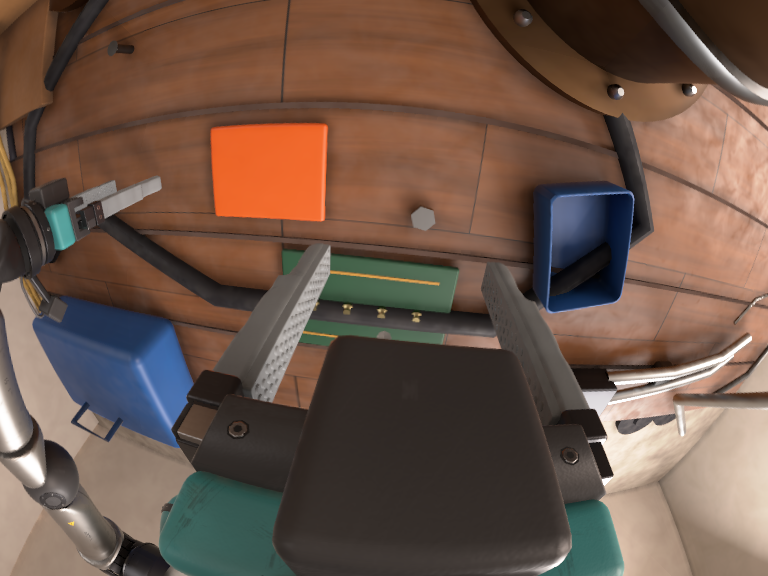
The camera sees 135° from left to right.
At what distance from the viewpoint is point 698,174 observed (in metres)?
0.262

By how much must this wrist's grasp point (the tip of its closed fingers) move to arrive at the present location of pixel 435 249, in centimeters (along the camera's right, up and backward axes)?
(4.3, 3.1, -18.0)

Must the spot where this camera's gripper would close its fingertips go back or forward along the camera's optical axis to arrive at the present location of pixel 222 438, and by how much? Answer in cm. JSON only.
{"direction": "back", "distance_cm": 11.5}

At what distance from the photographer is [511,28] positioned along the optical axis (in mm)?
211

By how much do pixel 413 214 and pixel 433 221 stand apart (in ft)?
0.070

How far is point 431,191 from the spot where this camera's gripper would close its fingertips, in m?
0.176

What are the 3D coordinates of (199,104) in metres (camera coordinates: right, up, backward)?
(-0.202, 0.201, -0.279)

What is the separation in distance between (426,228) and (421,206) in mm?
23

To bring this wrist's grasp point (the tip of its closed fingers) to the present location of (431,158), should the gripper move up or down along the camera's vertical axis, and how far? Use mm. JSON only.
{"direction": "up", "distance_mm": 116}

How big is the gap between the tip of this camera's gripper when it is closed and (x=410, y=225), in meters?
0.178

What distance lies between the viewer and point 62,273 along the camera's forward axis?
16.11 inches

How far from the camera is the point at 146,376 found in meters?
0.356

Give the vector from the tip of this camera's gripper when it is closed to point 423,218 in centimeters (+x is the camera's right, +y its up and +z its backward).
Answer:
(2.7, 5.8, -15.2)

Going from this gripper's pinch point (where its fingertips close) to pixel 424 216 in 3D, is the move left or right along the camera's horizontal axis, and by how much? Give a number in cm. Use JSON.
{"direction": "right", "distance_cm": 2.8}

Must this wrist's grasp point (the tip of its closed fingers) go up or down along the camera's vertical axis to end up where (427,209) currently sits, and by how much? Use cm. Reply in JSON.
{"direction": "up", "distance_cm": 6.7}

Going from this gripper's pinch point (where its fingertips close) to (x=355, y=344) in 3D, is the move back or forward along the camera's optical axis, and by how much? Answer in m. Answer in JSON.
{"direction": "back", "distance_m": 0.119}

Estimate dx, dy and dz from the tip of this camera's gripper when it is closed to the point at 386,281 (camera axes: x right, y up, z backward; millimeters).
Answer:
(-9, -4, -194)

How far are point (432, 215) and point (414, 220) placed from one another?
0.062 ft

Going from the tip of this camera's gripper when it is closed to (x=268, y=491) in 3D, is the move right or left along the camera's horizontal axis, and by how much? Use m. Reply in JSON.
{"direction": "left", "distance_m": 0.032}

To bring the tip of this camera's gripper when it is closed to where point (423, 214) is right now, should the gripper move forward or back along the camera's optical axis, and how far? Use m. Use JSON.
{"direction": "forward", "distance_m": 0.150}
